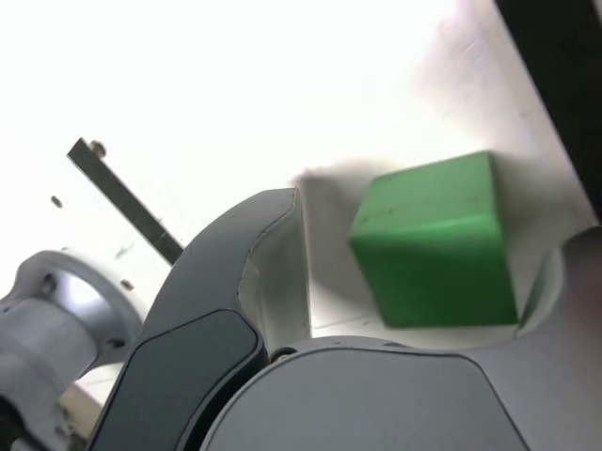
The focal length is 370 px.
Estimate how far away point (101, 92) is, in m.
0.161
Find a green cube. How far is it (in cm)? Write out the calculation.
Pixel: (427, 235)
Endpoints: (357, 260), (503, 237)
Size in pixels = √((503 - 357)² + (260 - 237)²) = 148 px
Physical size ≈ 3.9 cm
Depth = focal length · physical size / size in pixels = 370 · 3.9 / 148 = 9.8 cm
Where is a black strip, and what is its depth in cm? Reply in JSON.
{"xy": [101, 176], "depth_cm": 19.2}
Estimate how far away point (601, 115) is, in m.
0.103
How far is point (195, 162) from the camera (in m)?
0.164
